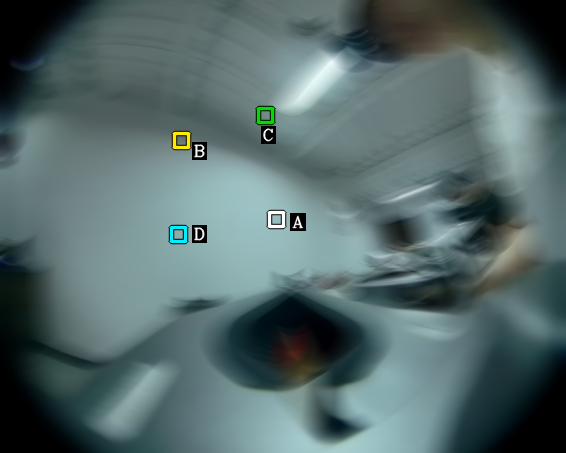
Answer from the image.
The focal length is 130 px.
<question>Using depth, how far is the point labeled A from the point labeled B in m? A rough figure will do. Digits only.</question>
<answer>1.32</answer>
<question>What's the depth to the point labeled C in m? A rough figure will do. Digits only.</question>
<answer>1.37</answer>
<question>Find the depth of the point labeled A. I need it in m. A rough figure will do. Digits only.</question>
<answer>1.51</answer>
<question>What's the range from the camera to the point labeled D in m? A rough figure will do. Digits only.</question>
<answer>0.89</answer>
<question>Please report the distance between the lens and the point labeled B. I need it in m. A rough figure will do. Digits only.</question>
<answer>1.00</answer>
